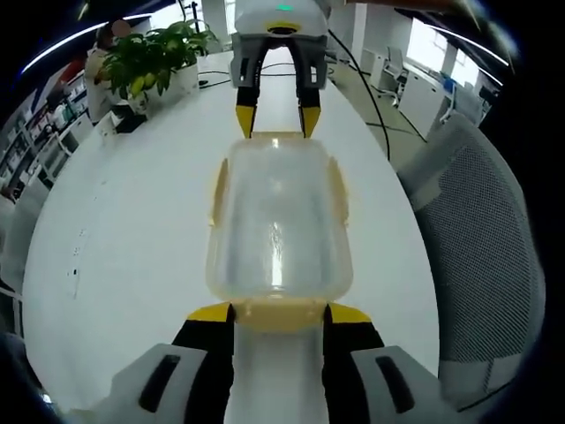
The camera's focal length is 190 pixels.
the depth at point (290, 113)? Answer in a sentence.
In camera coordinates, point (290, 113) has a depth of 36.7 centimeters.
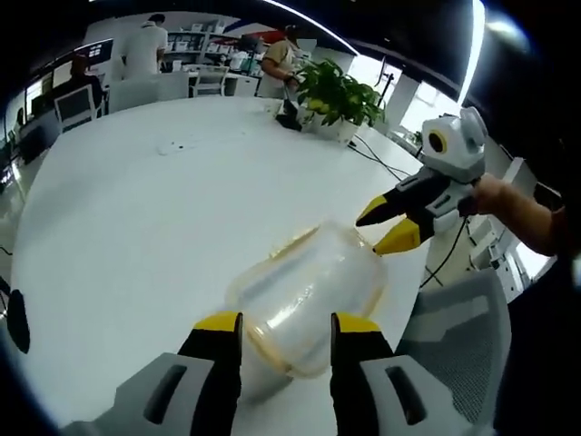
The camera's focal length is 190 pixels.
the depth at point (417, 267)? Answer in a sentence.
In camera coordinates, point (417, 267) has a depth of 34.8 centimeters.
